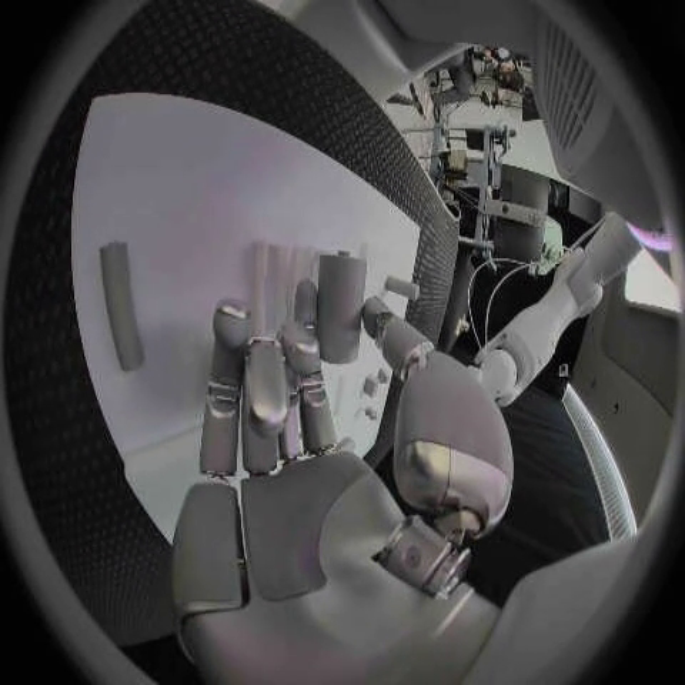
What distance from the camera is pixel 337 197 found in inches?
5.83

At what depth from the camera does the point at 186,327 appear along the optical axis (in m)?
0.09

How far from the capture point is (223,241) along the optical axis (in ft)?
0.32

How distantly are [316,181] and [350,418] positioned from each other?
24.8 centimetres

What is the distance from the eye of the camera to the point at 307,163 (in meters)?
0.12

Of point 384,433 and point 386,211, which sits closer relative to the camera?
point 386,211

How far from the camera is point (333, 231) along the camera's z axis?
0.511 feet

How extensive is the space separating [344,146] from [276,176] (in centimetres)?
7.9

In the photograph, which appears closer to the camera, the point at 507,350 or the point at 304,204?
the point at 304,204

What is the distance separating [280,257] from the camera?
0.13 meters

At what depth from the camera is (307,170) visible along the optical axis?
0.12m

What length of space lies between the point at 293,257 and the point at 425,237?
0.981 feet

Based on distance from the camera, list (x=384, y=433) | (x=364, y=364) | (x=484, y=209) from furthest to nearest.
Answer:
(x=484, y=209), (x=384, y=433), (x=364, y=364)

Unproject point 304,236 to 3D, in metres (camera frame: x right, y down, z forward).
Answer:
(-0.025, -0.065, 0.137)

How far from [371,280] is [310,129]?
5.48 inches

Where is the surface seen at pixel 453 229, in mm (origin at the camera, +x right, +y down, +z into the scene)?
(343, -268, 470)

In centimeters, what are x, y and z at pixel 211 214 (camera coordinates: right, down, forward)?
(-7.2, -5.8, 8.7)

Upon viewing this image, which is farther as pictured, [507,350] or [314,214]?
[507,350]

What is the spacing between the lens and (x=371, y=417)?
0.29m

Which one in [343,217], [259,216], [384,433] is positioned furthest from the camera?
[384,433]

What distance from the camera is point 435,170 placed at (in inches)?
37.61

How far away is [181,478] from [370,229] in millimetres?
255
